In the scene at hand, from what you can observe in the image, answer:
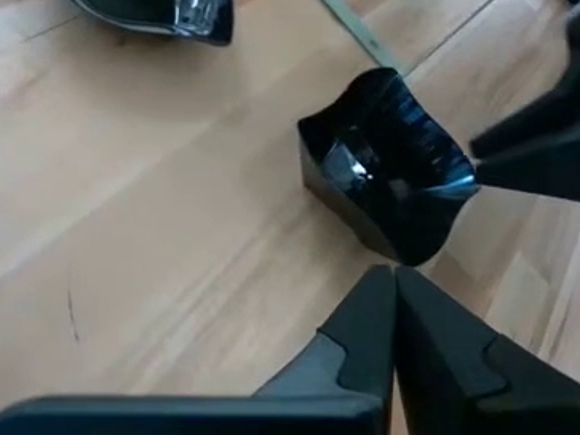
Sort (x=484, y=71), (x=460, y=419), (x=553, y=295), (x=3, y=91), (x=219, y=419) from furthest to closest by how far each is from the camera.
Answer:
(x=484, y=71) → (x=553, y=295) → (x=3, y=91) → (x=460, y=419) → (x=219, y=419)

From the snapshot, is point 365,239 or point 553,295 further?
point 553,295

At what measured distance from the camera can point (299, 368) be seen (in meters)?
0.06

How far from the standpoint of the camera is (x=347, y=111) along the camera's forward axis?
0.860 feet

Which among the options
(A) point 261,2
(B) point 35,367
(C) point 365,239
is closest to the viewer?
(B) point 35,367

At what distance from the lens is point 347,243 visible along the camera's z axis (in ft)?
0.85

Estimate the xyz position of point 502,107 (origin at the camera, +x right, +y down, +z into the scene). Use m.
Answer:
(0.161, -0.083, 0.374)

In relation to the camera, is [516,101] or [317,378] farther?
[516,101]

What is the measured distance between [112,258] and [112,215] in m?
0.02

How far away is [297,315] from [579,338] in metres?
0.21

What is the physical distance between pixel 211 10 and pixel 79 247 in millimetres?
111

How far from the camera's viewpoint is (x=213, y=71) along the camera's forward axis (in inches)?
10.24

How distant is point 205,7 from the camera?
0.23 meters

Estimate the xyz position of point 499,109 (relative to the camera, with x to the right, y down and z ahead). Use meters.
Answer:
(0.157, -0.081, 0.371)

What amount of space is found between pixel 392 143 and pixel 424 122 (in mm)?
21

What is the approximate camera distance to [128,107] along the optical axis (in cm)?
23.2

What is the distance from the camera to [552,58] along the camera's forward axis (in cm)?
44.2

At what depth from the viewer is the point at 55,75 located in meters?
0.22

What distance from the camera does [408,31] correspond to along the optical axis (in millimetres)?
351

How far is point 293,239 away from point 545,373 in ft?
0.62

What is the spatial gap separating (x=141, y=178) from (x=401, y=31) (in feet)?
0.71

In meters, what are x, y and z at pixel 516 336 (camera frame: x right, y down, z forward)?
(0.134, 0.071, 0.294)
